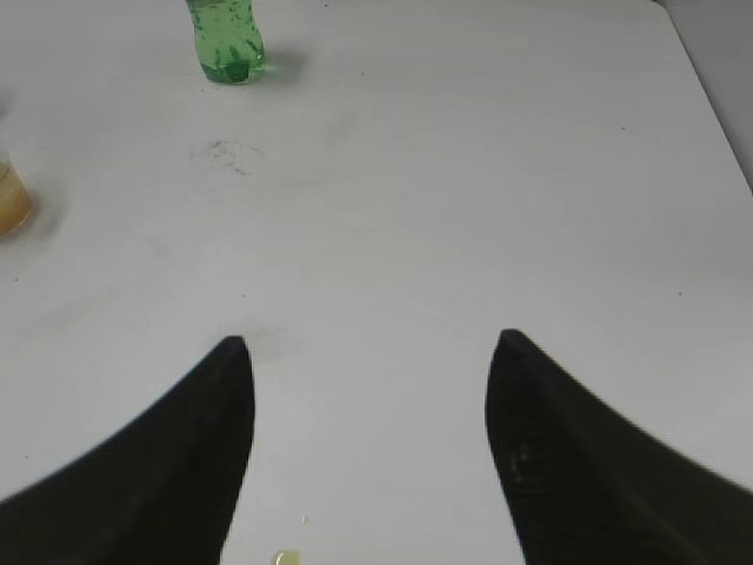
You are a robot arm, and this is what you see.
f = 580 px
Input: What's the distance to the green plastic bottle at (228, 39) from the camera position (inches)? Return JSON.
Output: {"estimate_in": 20.0}
